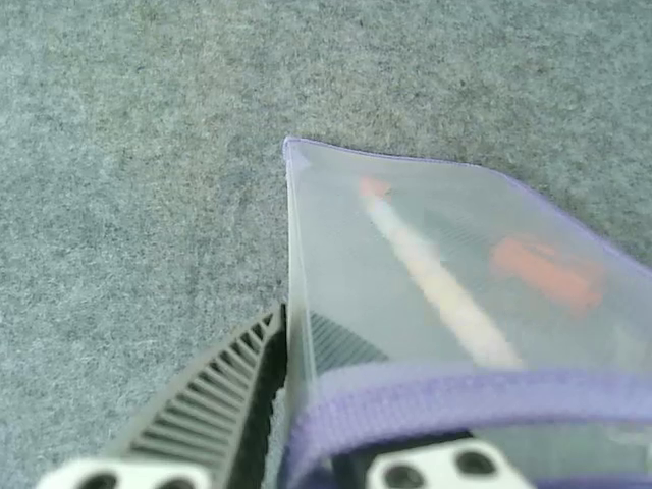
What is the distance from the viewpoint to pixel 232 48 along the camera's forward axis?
0.289 m

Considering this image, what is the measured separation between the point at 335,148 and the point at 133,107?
0.125 meters

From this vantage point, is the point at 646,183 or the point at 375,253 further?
the point at 646,183

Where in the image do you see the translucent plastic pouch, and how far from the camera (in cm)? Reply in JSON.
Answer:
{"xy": [428, 255], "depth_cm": 23.8}

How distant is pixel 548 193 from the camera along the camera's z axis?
276 millimetres

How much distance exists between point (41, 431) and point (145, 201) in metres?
0.136

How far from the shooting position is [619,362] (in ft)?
0.730

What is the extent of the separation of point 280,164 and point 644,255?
220 mm

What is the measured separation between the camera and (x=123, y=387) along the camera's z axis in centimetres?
25.1

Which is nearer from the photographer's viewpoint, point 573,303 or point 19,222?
point 573,303

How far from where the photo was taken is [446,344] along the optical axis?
0.216m

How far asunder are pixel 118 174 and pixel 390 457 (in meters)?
0.251

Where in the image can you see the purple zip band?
(458,392)

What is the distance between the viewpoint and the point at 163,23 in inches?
11.50

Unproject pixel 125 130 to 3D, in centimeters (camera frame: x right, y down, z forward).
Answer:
(-11.9, -6.9, 27.8)

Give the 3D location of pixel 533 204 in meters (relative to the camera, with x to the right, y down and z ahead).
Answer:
(0.123, -0.024, 0.270)

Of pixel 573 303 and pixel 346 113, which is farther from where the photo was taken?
pixel 346 113

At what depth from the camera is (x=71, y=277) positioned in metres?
0.262

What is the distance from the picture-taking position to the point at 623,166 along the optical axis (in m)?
0.280
